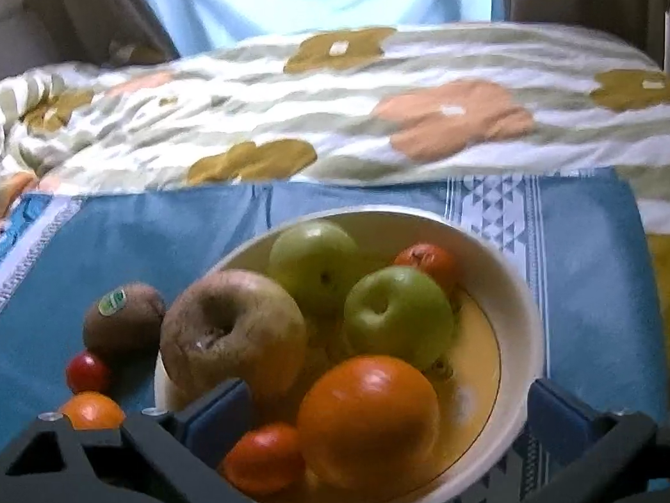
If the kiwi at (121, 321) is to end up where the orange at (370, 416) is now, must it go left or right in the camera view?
right
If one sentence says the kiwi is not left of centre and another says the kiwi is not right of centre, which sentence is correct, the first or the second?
the second
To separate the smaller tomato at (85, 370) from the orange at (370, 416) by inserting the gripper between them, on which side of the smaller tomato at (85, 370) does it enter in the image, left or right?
right
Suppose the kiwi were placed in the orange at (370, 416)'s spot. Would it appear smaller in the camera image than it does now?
no
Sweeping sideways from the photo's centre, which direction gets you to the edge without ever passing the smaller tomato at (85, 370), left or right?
right
